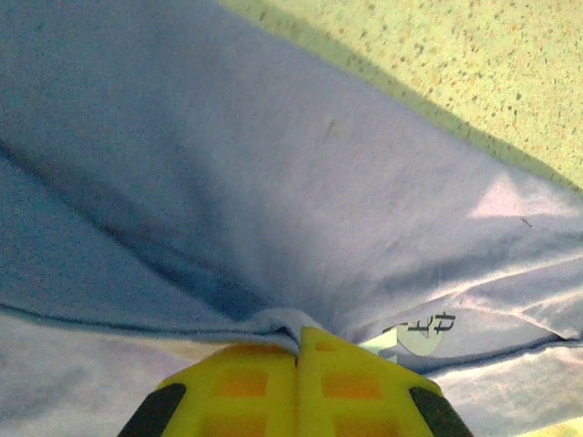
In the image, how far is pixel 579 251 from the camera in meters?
0.23

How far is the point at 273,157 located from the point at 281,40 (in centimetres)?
4.2

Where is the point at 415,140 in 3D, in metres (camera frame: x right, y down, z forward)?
(0.056, -0.035, 0.158)

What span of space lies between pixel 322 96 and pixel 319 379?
0.345ft

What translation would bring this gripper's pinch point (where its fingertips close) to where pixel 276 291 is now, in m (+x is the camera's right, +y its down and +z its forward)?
(-0.007, -0.004, 0.053)

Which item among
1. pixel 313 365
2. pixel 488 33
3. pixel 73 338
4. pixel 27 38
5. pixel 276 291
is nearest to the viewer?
pixel 313 365

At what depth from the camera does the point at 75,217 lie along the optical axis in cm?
11.0

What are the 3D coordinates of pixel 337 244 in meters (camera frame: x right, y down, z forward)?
(0.020, 0.012, 0.155)

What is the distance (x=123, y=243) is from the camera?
11.9 centimetres

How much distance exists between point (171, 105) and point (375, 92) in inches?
3.23

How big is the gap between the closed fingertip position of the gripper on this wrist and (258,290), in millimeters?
51

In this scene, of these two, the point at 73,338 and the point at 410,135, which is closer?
the point at 73,338

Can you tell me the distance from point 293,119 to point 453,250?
113mm

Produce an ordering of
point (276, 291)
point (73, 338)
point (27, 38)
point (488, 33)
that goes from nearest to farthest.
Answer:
1. point (27, 38)
2. point (73, 338)
3. point (276, 291)
4. point (488, 33)

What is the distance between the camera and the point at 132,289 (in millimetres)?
114

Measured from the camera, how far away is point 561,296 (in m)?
0.27

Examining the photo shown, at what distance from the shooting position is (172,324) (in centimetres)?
11.3

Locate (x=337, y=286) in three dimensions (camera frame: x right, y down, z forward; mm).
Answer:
(21, 31, 159)

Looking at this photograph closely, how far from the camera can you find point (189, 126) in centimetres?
11.9

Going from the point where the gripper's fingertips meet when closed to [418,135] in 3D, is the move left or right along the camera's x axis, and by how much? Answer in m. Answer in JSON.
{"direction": "right", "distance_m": 0.056}

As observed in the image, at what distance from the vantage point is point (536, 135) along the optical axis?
0.22 m

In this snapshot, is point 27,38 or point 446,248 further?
point 446,248

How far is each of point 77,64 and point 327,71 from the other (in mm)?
85

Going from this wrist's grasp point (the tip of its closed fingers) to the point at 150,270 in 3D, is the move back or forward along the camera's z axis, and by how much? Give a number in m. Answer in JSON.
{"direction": "forward", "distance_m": 0.027}

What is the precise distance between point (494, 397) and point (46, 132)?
1.092 feet

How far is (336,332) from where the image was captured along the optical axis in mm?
162
